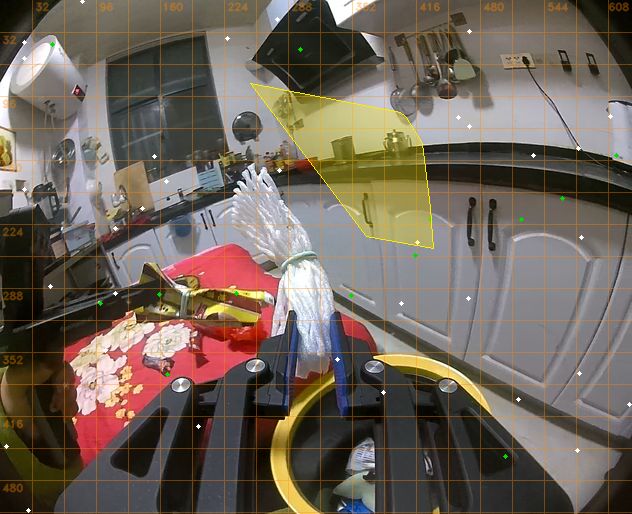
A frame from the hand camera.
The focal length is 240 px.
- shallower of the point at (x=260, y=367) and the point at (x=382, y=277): The point at (x=260, y=367).
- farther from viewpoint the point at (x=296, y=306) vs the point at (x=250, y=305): The point at (x=250, y=305).
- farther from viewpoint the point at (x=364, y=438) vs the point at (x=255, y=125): The point at (x=255, y=125).
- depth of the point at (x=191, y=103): 181.9 centimeters.
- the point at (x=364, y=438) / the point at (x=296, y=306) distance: 42.5 centimeters.
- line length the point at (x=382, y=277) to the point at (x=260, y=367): 88.2 centimeters.
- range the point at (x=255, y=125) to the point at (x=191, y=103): 73.2 centimeters.
